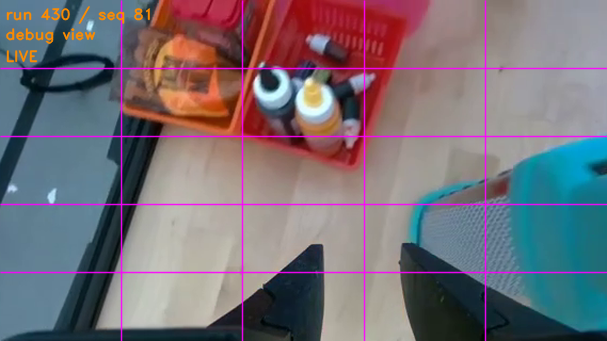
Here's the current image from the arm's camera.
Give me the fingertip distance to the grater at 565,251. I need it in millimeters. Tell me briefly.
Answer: I'd put it at 71 millimetres.
